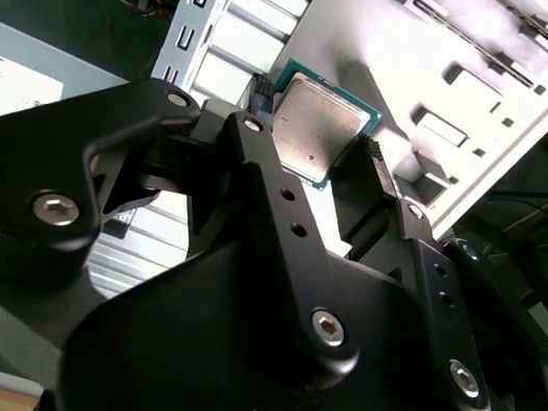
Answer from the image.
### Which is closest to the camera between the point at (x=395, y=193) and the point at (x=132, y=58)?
the point at (x=395, y=193)

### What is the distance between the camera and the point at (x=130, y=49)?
343 mm

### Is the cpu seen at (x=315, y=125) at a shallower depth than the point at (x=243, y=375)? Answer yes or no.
no

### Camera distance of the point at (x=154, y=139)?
105 mm

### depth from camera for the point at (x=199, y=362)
61 mm

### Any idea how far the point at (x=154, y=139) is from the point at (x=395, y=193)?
76 mm

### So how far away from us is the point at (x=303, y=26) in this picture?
356 mm

